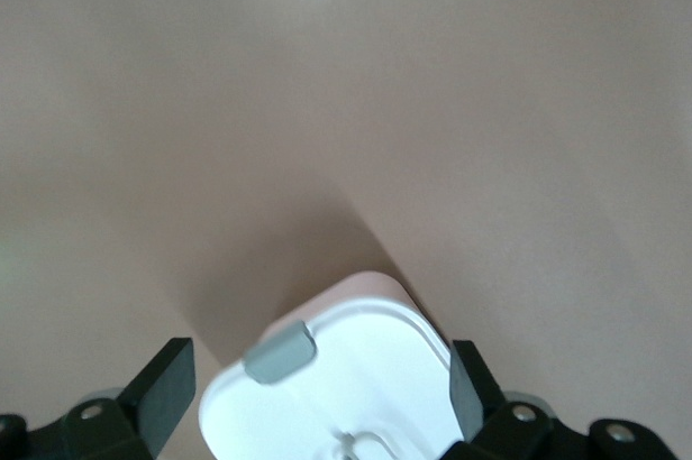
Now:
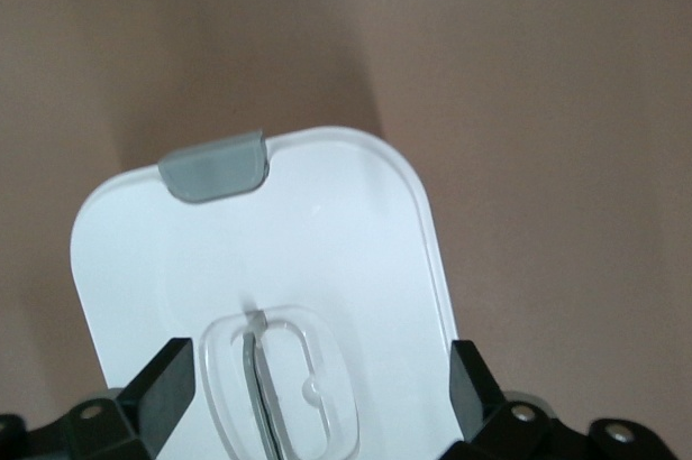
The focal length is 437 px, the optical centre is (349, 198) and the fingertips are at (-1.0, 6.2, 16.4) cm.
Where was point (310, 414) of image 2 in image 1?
out of view
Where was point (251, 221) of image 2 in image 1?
[317, 381]
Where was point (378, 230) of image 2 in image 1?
[402, 357]
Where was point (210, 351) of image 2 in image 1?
out of view
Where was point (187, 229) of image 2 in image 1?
[277, 400]
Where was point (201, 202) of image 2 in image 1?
[280, 380]
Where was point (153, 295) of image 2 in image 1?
[270, 449]
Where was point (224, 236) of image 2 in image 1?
[303, 396]
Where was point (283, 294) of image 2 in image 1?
[357, 418]
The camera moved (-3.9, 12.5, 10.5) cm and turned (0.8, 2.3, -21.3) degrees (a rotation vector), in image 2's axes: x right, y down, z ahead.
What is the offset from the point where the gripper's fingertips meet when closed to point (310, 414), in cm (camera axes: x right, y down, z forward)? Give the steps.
Same point in image 1: out of view, so can't triangulate
Depth by eye ≈ 28.5 cm
Right of the camera = (x - centre x) · depth / focal length = (310 - 349) · 28.5 / 437 = -2.5 cm
Down from the camera = (y - centre y) · depth / focal length = (414 - 198) · 28.5 / 437 = 14.1 cm
From the fingertips = (right, down, depth) - fingertips = (-2.5, 14.1, 28.5) - (-1.0, 6.2, 16.4) = (-1.5, 7.9, 12.1) cm
Between the fingers? no
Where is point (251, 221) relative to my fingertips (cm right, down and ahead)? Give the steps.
Same point in image 1: (317, 381)
Lens distortion: small
Without the rotation = (317, 381) rotated by (-0.8, -2.3, 21.3) degrees = (233, 362)
Shift in y = 362 - 221 = 141 px
Pixels from centre = 362 - 198 = 164 px
Depth = (focal length · move down - pixels from centre · move ahead) / shift = (437 · 12.5 - 164 · 10.5) / 141 = (5462.5 - 1722) / 141 = 3740.5 / 141 = 26.5 cm
Right of the camera = (x - centre x) · depth / focal length = (251 - 349) · 26.5 / 437 = -5.9 cm
Down from the camera = (y - centre y) · depth / focal length = (221 - 198) · 26.5 / 437 = 1.4 cm
From the fingertips = (right, down, depth) - fingertips = (-5.9, 1.4, 26.5) - (-1.0, 6.2, 16.4) = (-4.9, -4.8, 10.1) cm
Between the fingers? no
